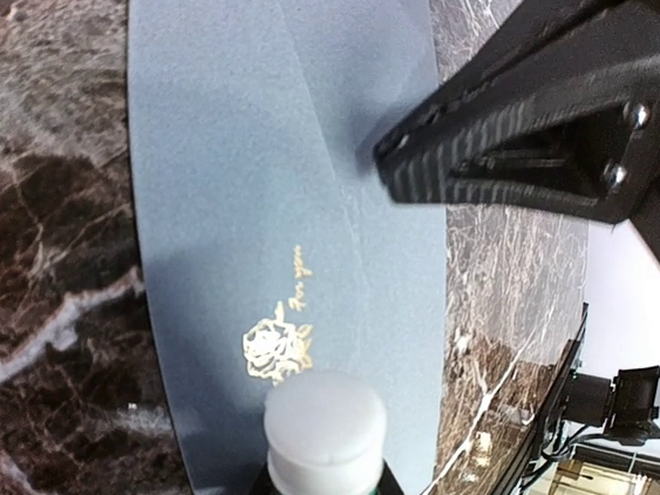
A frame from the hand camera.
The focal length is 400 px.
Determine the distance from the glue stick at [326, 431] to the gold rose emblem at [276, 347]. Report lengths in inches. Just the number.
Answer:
1.6
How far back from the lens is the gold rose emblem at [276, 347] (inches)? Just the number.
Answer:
3.5
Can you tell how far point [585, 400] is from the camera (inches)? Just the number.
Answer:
15.2
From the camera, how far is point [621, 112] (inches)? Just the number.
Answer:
3.0
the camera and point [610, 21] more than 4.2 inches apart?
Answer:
No.
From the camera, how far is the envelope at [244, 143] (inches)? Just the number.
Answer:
3.1
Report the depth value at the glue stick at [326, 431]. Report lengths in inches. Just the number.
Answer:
2.0
